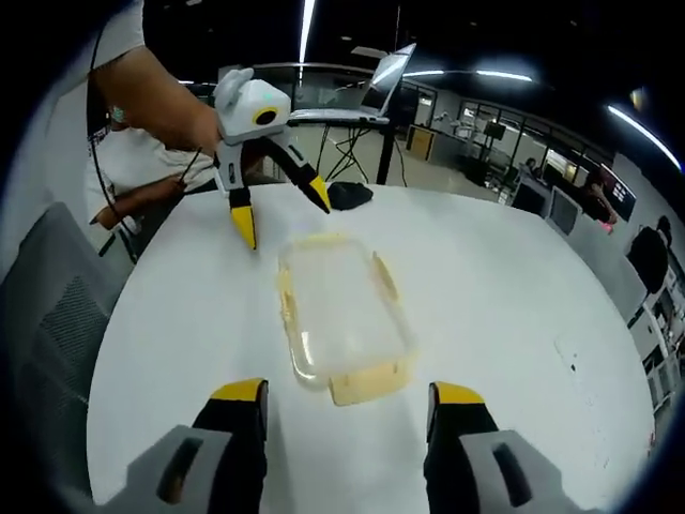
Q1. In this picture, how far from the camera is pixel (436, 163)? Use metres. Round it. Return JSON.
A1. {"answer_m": 3.99}

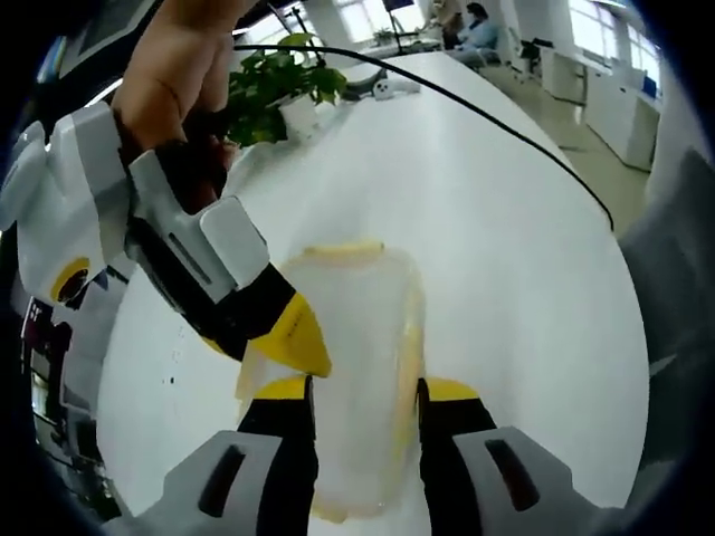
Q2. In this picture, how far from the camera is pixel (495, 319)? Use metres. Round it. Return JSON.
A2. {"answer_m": 0.17}

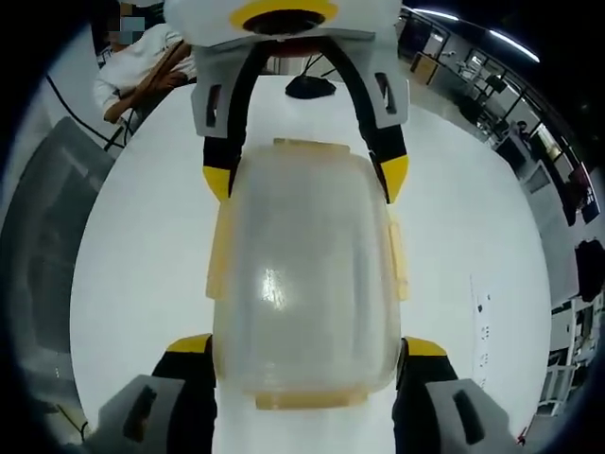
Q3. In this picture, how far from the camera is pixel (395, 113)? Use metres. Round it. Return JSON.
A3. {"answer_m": 0.09}

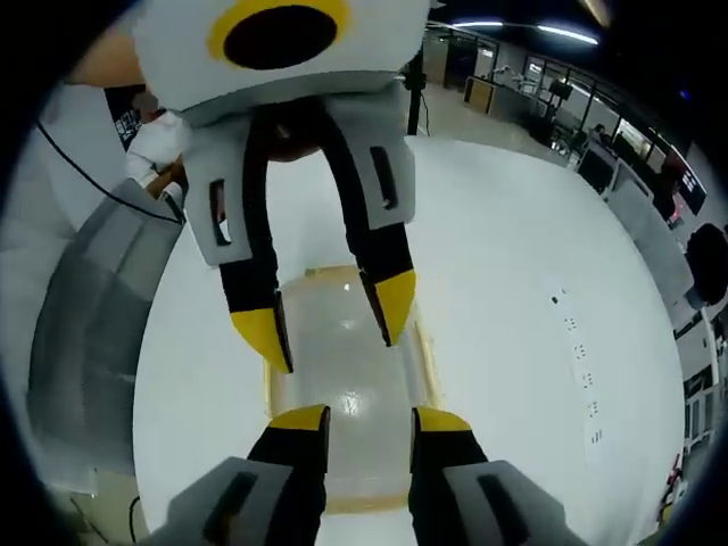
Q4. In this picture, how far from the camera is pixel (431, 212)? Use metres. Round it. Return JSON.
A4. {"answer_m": 0.35}

